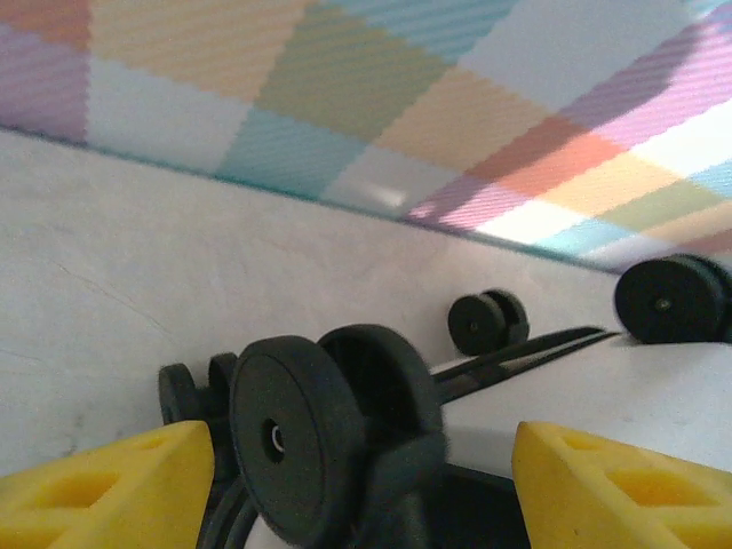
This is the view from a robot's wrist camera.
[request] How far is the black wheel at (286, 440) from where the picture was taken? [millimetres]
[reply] 121 millimetres from the camera.
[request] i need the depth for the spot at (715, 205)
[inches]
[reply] Depth: 17.0 inches.
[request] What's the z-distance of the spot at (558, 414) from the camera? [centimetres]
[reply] I'd estimate 17.3 centimetres.
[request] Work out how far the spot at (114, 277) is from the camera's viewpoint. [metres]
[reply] It's 0.282 metres away.
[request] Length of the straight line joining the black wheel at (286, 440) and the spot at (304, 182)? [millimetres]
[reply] It's about 270 millimetres.
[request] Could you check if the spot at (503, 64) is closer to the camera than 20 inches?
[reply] yes
